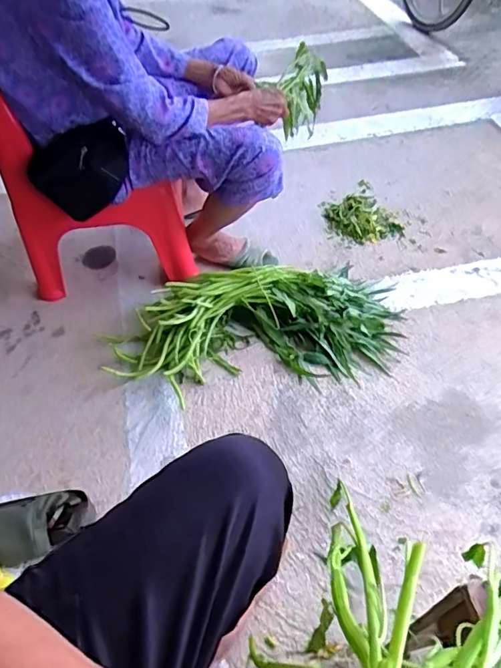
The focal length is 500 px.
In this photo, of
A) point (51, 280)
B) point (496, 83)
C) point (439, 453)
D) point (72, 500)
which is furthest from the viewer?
point (496, 83)

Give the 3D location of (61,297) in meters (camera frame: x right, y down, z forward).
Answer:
(-0.487, -0.094, 1.277)

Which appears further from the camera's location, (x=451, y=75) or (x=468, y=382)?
(x=451, y=75)

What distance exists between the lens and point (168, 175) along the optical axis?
3.468 ft

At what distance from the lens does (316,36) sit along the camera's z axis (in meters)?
2.390

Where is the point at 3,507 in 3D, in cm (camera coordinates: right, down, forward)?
(-44.4, 31.2, 89.3)

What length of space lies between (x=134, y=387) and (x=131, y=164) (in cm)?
46.4

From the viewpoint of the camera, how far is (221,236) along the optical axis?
1296 millimetres

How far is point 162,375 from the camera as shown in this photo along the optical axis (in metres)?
1.083

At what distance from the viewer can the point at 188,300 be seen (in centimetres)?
113.9

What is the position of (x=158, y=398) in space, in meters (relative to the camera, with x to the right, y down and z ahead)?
(-0.198, 0.139, 1.070)

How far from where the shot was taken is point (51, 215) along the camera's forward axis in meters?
1.082

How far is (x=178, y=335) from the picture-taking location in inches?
44.60

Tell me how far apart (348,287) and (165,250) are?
1.516 ft

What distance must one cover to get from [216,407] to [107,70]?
67.2 cm

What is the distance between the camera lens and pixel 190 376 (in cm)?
110.4

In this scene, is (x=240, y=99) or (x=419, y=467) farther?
(x=240, y=99)

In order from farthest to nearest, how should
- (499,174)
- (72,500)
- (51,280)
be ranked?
(499,174)
(51,280)
(72,500)

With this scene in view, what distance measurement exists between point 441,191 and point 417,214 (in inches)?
4.84

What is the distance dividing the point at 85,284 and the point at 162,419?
0.484 meters

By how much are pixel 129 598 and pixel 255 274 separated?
2.738ft

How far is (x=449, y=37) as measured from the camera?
2.319 meters

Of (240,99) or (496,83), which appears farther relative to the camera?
(496,83)
